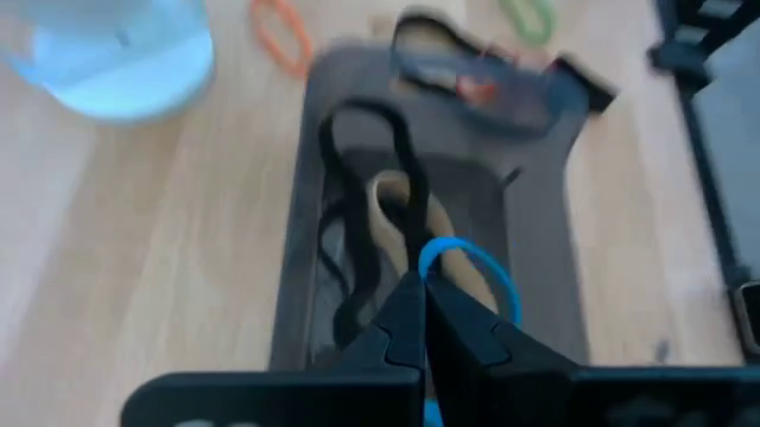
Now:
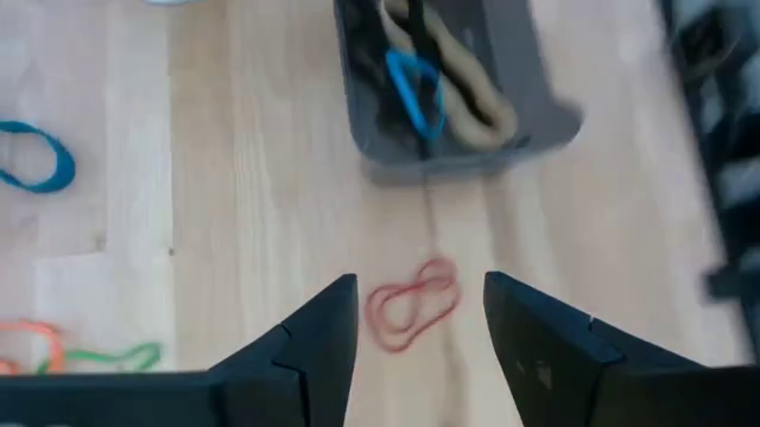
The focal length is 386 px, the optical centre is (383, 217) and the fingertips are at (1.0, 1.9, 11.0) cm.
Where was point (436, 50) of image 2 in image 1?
[437, 263]
